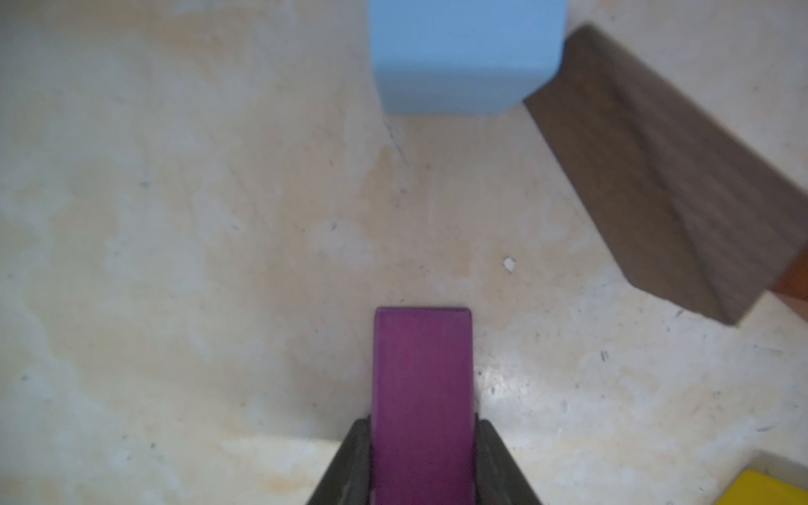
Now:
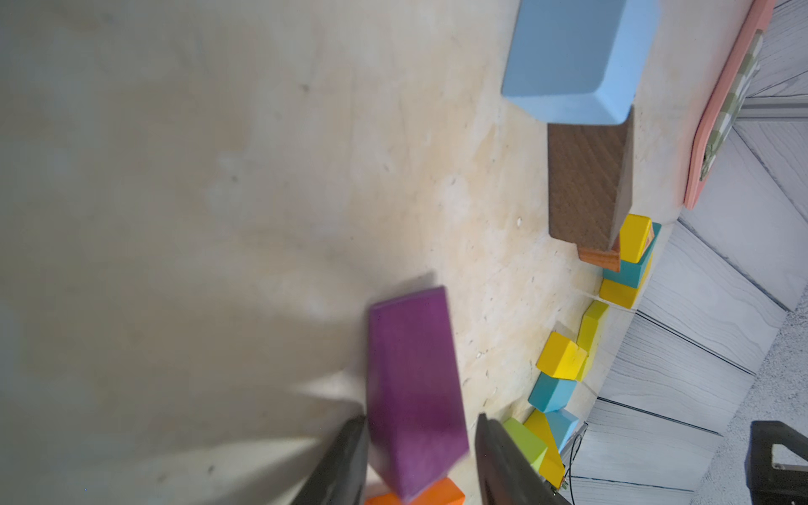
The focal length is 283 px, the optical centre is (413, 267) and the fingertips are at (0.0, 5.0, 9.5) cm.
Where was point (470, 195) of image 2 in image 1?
[370, 237]
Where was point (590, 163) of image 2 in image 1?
[599, 153]
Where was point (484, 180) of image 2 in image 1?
[393, 216]
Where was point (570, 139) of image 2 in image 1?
[556, 121]
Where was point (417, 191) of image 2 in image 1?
[281, 243]
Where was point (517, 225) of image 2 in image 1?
[508, 269]
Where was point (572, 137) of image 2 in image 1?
[556, 117]
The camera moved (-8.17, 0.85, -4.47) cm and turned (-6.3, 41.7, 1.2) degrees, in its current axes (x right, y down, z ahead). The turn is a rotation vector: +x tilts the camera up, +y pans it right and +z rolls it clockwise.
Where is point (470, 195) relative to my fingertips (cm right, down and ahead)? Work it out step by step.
Same point in image 1: (370, 237)
Lens distortion: small
Without the rotation = (370, 237) rotated by (6.3, -41.7, -1.2) degrees = (64, 182)
Shift in x = 64 − 470 = -406 px
Pixels from centre = 64 − 413 = -349 px
Depth = (focal length × move right − pixels from centre × move ahead) ÷ shift = (283 × (-8.17) − (-349) × (-4.47)) ÷ (-406) = (-2312.11 − 1560.03) ÷ (-406) = -3872.14 ÷ (-406) = 9.5 cm
Right of the camera = (x − centre x) × depth ÷ focal length = (470 − 413) × 9.5 ÷ 283 = 1.9 cm
Down from the camera = (y − centre y) × depth ÷ focal length = (195 − 267) × 9.5 ÷ 283 = -2.4 cm
From the fingertips = (right, down, depth) − fingertips = (1.9, -2.4, 9.5) − (0.0, 5.0, 9.5) = (1.9, -7.4, 0.0) cm
Between the fingers? no
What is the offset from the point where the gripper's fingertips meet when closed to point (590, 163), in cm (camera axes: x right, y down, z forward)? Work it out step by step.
Same point in image 1: (599, 153)
Lens distortion: small
Without the rotation = (599, 153) rotated by (6.3, -41.7, -1.2) degrees = (371, 134)
Shift in x = 371 − 590 = -219 px
Pixels from centre = 371 − 413 = -42 px
Depth = (focal length × move right − pixels from centre × move ahead) ÷ shift = (283 × (-8.17) − (-42) × (-4.47)) ÷ (-219) = (-2312.11 − 187.74) ÷ (-219) = -2499.85 ÷ (-219) = 11.4 cm
Right of the camera ≈ 7.1 cm
Down from the camera ≈ -3.9 cm
From the fingertips = (right, down, depth) − fingertips = (7.1, -3.9, 11.4) − (0.0, 5.0, 9.5) = (7.1, -8.9, 1.9) cm
Between the fingers? no
